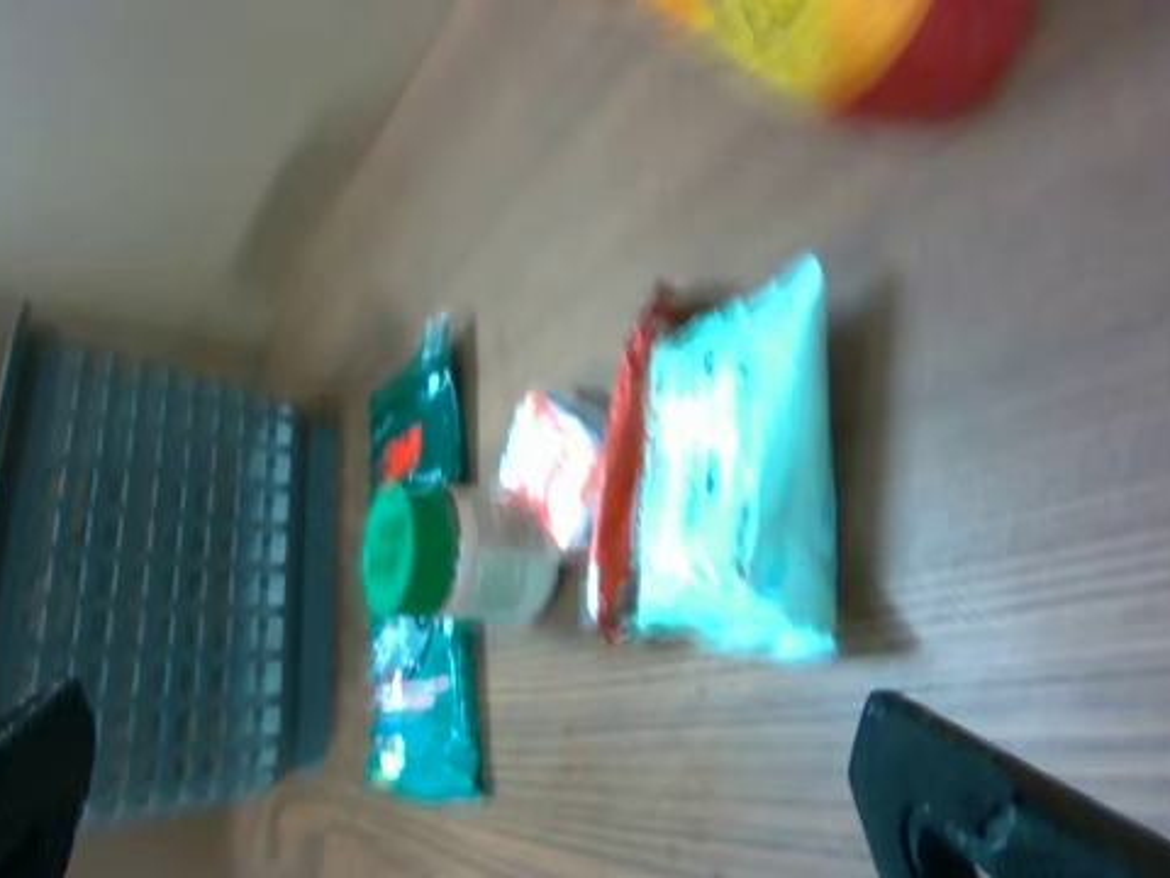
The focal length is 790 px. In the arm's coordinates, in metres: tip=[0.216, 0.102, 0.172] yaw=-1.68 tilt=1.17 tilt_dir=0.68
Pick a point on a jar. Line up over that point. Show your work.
Jar: pixel (461, 557)
Spot straight below the gripper: (1145, 699)
Error right in the picture ~ -0.231 m
Error up in the picture ~ 0.055 m
Picture right, in the arm's axes = (cos(yaw), sin(yaw)) = (cos(-1.68), sin(-1.68)) = (-0.109, -0.994)
Picture up, in the arm's axes = (-sin(yaw), cos(yaw)) = (0.994, -0.109)
Move = error right * picture right + error up * picture up = -0.231 * (-0.109, -0.994) + 0.055 * (0.994, -0.109) = (0.080, 0.224) m
New position = tip + move = (0.216, 0.102) + (0.080, 0.224) = (0.296, 0.326) m
Length of the move = sqrt(0.080**2 + 0.224**2) = 0.238 m
Lined up before moving (within 0.02 m)? 0.238 >= 0.02, so no
